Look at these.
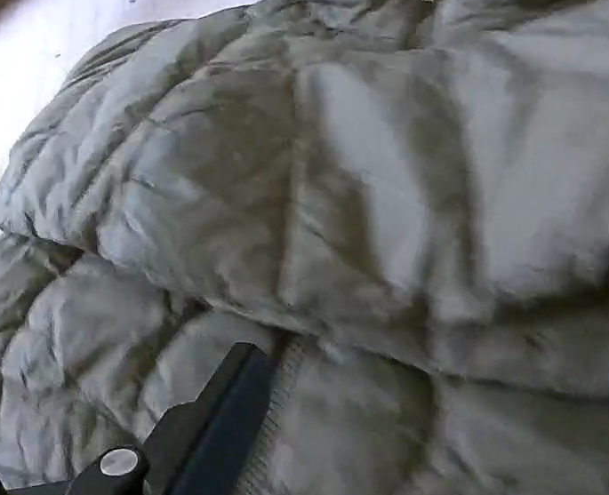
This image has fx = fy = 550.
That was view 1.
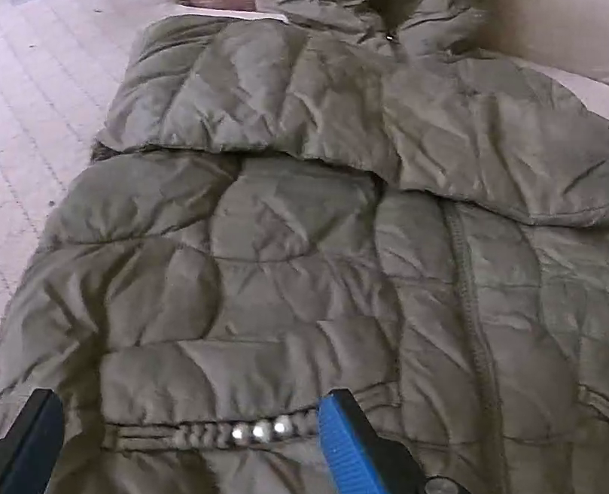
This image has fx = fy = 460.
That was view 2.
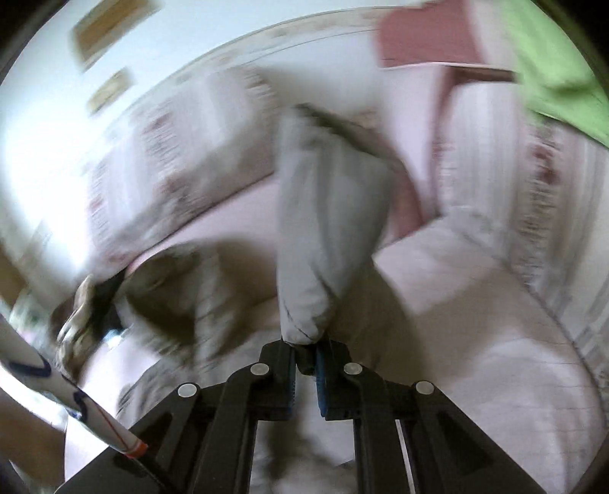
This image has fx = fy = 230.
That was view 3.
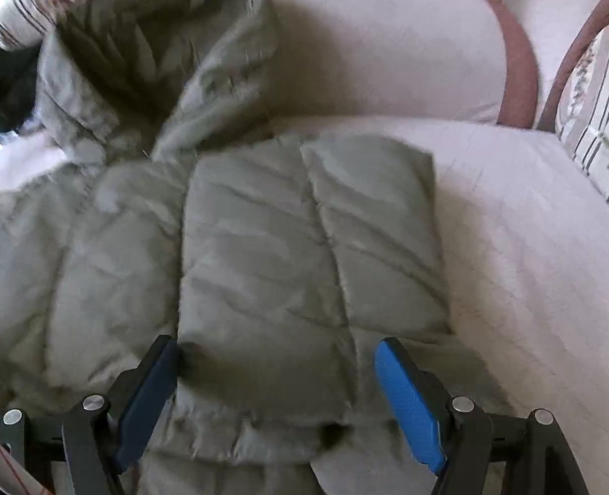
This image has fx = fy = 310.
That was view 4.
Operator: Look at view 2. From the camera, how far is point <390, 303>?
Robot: 24 cm
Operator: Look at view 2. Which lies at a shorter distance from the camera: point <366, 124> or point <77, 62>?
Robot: point <366, 124>
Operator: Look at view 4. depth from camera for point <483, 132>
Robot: 37 cm
